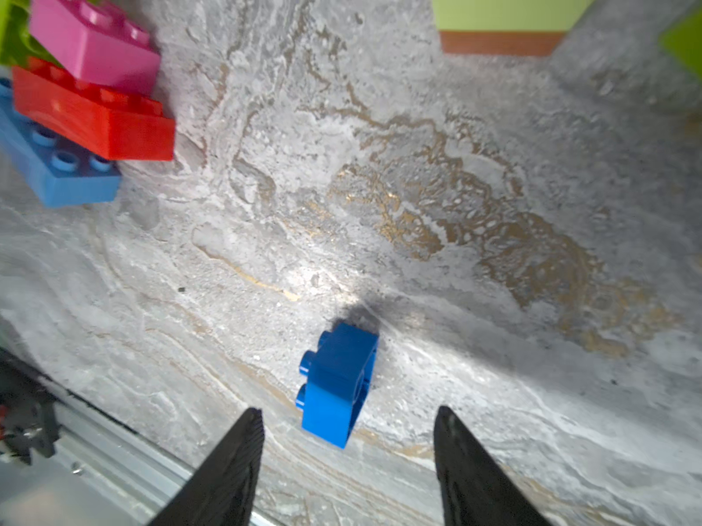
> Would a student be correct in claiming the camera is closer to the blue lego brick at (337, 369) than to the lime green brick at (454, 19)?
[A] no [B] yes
A
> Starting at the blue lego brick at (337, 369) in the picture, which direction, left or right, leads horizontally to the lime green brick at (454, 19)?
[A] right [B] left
A
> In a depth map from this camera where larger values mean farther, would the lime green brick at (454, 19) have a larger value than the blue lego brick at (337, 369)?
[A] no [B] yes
A
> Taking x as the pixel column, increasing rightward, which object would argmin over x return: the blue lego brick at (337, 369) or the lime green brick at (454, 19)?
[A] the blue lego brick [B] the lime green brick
A
